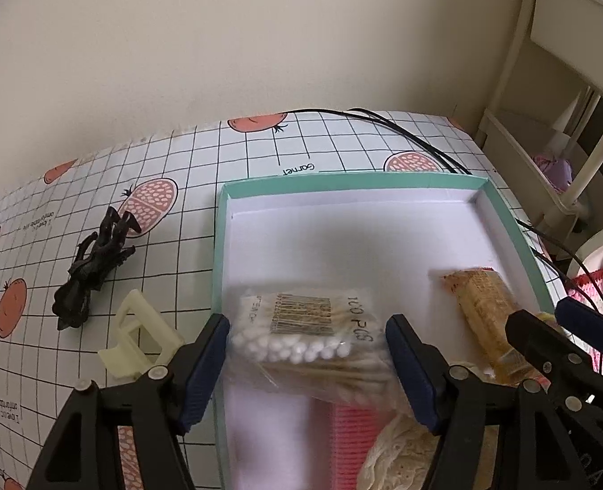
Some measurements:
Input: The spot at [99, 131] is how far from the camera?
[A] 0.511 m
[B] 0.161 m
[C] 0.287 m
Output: C
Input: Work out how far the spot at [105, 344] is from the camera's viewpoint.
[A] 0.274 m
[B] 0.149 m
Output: B
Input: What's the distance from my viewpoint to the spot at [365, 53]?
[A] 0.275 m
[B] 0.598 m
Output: A
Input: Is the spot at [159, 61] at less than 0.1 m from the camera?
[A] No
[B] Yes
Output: A
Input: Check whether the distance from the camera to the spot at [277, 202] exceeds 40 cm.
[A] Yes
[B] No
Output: B
